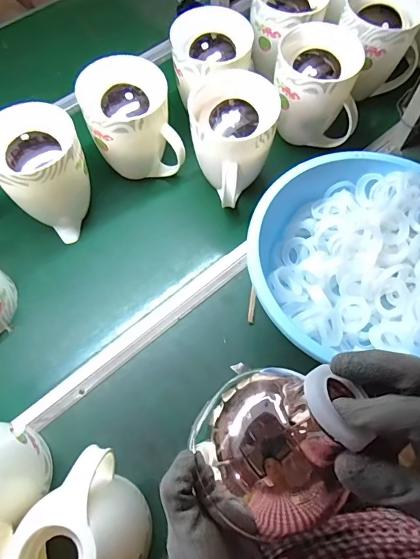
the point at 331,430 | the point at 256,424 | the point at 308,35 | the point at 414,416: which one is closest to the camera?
the point at 414,416

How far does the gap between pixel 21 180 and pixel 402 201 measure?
599mm

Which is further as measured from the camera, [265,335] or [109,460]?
[265,335]

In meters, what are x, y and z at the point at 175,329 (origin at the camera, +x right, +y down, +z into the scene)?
(-0.059, 0.085, 0.688)

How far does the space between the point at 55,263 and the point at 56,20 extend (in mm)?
719

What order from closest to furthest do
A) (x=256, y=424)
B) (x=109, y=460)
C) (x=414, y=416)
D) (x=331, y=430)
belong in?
(x=414, y=416), (x=331, y=430), (x=256, y=424), (x=109, y=460)

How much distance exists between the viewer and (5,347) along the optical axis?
691 mm

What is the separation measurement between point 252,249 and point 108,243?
0.32 m

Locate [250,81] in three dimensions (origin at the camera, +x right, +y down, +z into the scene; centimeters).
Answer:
(7.0, -34.2, 69.9)

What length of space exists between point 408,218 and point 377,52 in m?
0.36

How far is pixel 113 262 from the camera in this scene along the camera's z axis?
2.518ft

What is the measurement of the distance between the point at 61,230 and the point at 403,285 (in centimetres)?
60.3

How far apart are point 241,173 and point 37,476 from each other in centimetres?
57.2

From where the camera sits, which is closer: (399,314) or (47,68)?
(399,314)

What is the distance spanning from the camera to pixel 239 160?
0.69m

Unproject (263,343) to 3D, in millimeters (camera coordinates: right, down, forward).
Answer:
(89, 107, 681)

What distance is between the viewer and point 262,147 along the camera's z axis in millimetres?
674

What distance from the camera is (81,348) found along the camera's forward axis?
686mm

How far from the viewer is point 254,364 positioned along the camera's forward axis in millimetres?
670

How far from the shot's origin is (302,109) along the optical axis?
29.61 inches

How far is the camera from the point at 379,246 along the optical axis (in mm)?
646

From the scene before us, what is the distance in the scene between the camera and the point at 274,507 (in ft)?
0.97

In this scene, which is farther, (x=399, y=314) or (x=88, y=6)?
(x=88, y=6)
